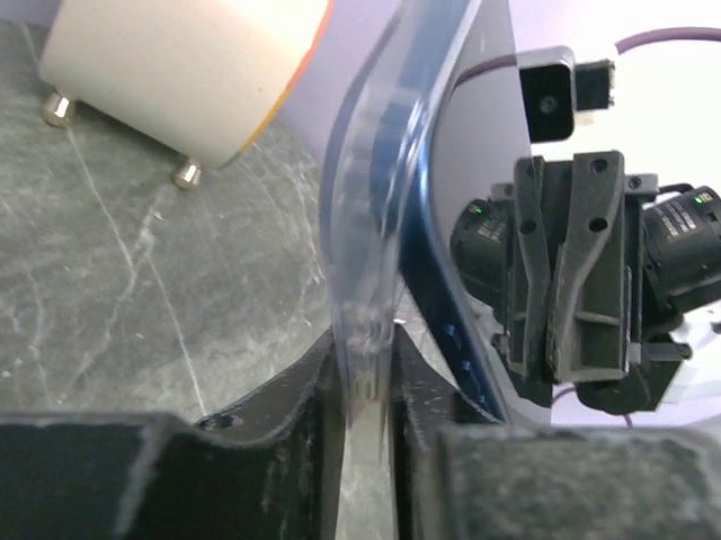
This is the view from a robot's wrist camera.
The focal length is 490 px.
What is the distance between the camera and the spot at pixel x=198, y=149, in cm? 48.0
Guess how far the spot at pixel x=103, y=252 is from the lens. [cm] 42.1
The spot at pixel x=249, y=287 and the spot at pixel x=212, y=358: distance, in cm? 10.3
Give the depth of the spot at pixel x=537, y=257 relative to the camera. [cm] 19.3
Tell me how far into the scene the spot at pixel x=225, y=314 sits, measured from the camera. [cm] 47.2
